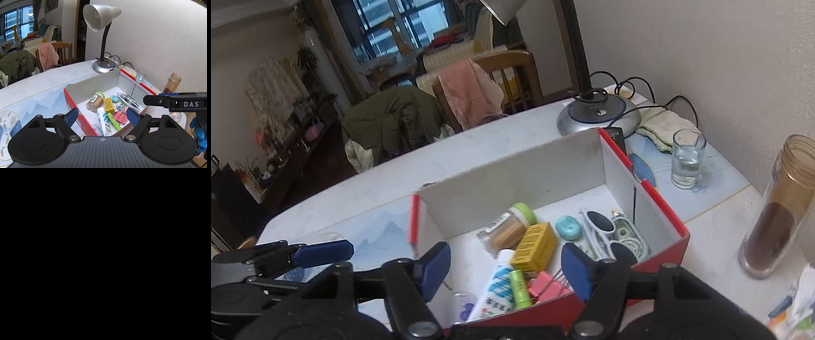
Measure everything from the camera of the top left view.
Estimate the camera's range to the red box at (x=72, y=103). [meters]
0.268 meters

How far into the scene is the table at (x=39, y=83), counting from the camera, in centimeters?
46.1 centimeters

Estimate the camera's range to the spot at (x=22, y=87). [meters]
0.415 meters

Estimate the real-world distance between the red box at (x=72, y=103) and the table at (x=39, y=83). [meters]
0.341 meters

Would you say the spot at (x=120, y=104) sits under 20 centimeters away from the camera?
no

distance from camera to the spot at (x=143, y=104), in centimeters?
41.1 centimeters

